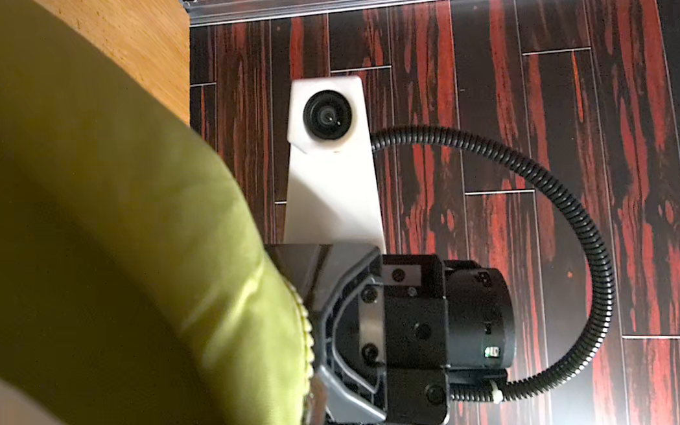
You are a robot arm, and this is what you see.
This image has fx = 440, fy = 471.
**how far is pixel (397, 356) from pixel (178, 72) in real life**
roughly 0.662 m

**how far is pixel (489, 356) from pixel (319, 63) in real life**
roughly 0.662 m

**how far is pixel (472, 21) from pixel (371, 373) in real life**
roughly 0.782 m

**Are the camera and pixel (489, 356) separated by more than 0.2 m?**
Yes.

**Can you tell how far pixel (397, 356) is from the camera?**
It's about 0.189 m away.

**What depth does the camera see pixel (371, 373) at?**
Its depth is about 0.170 m.

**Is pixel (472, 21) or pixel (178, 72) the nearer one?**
Pixel (178, 72), it seems.

